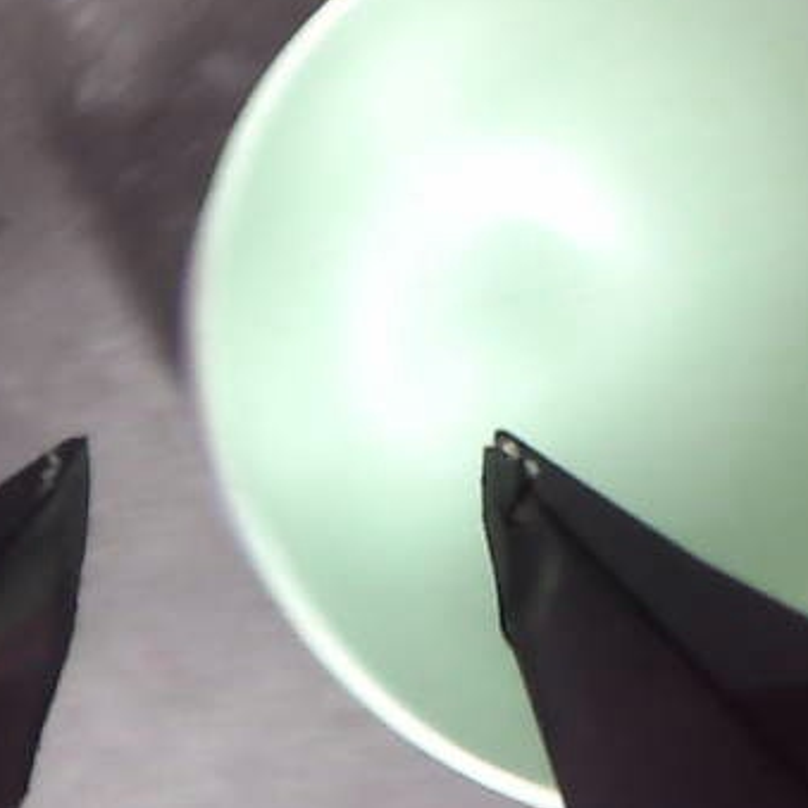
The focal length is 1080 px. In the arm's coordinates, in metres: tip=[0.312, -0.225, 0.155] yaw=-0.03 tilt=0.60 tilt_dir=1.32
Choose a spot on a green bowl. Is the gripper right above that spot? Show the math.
Green bowl: pixel (606, 296)
Spot straight below the gripper: (209, 484)
Error right in the picture: about 0.101 m
Error up in the picture: about 0.047 m
Picture right, in the arm's axes = (cos(yaw), sin(yaw)) = (cos(-0.03), sin(-0.03)) = (1.000, -0.030)
Picture up, in the arm's axes = (-sin(yaw), cos(yaw)) = (0.030, 1.000)
Move = error right * picture right + error up * picture up = 0.101 * (1.000, -0.030) + 0.047 * (0.030, 1.000) = (0.102, 0.044) m
Goal = tip + move = (0.312, -0.225) + (0.102, 0.044) = (0.414, -0.181) m
Distance to move = sqrt(0.102^2 + 0.044^2) = 0.111 m
Lined up (within 0.02 m)? 0.111 >= 0.02, so no
